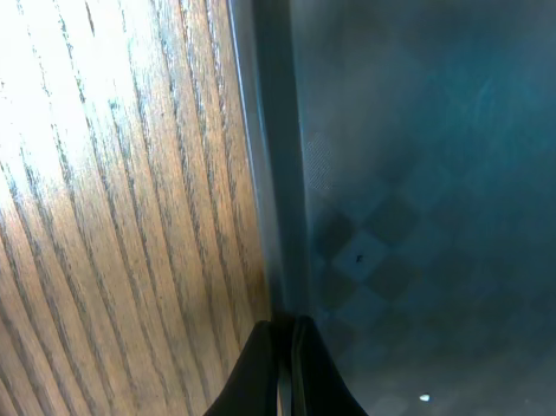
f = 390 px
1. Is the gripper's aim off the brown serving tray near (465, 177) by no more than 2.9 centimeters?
no
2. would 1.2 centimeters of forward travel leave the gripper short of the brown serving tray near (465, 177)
yes
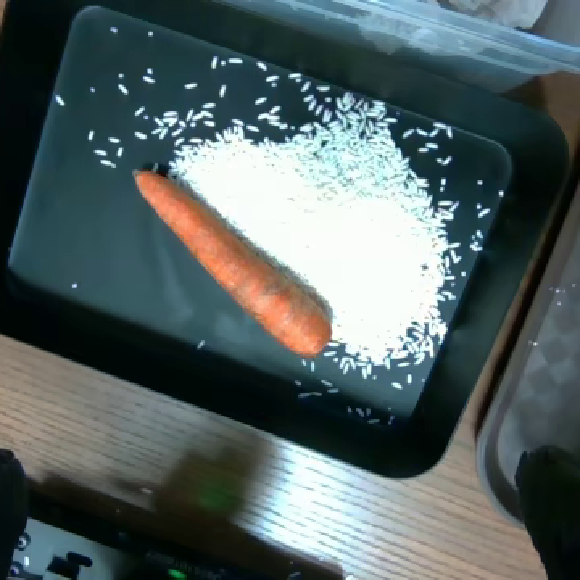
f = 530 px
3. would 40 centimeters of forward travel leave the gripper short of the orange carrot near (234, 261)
no
